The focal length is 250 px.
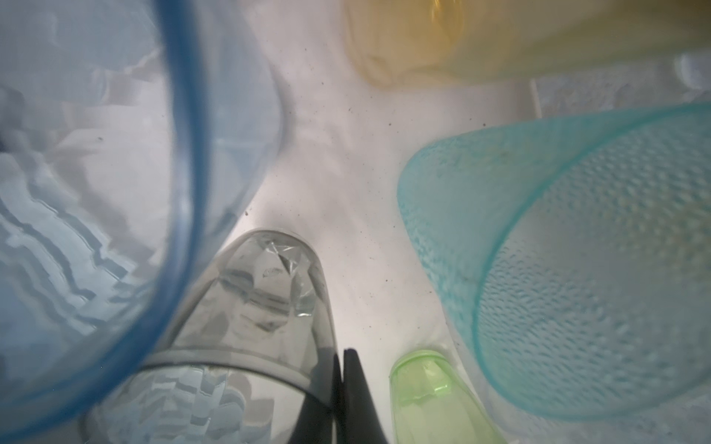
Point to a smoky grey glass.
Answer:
[261,307]

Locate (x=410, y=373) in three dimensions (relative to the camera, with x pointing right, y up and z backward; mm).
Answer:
(56, -112, -198)

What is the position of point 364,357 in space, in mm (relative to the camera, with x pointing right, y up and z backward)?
(21, -108, -212)

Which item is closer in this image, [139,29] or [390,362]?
[139,29]

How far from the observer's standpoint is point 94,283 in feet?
0.581

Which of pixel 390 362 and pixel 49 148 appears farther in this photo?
pixel 390 362

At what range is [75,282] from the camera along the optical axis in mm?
176

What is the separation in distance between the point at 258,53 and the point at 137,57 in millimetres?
68

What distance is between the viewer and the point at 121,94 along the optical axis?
0.144m

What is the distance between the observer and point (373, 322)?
201mm

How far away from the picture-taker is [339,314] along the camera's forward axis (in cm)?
19.7

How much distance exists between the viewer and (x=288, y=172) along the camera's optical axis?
16.1 centimetres

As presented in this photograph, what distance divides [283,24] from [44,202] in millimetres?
184

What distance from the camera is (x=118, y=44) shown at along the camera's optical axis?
0.138 meters

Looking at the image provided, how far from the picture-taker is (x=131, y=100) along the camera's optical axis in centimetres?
14.5

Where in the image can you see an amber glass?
(500, 38)

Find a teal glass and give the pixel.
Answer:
(577, 269)

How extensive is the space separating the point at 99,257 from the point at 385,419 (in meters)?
0.266

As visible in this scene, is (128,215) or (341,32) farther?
(128,215)

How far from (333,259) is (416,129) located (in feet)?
0.325
